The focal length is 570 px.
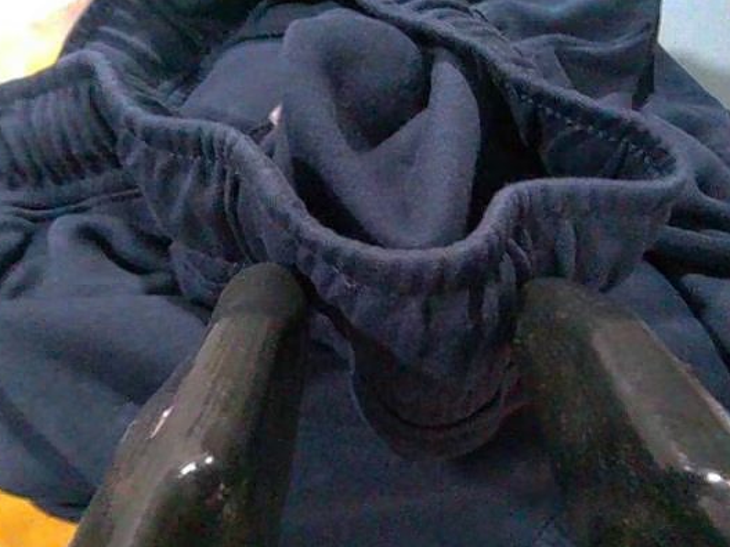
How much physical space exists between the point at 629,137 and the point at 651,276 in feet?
0.16

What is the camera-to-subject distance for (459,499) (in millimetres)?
129

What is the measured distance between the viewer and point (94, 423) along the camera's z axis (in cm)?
12.3

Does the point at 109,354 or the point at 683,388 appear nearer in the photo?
the point at 683,388

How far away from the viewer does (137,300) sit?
13.0 centimetres

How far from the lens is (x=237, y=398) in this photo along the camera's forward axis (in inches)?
2.48

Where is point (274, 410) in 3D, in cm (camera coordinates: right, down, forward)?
(-1.1, 1.7, 6.9)

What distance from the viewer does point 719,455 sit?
55mm

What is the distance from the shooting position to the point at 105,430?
122 millimetres

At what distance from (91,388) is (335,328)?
67 mm

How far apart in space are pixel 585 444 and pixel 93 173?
0.14 metres

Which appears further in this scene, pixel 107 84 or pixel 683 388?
pixel 107 84

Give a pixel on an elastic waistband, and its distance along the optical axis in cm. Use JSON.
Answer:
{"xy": [405, 263], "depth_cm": 8.1}

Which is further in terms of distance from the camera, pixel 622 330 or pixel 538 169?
pixel 538 169

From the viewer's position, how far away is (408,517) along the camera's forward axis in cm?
12.9

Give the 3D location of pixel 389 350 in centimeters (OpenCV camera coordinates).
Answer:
(0.4, 1.2, 8.9)

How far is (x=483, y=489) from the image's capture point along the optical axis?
0.420ft

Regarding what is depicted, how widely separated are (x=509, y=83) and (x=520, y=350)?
0.06m
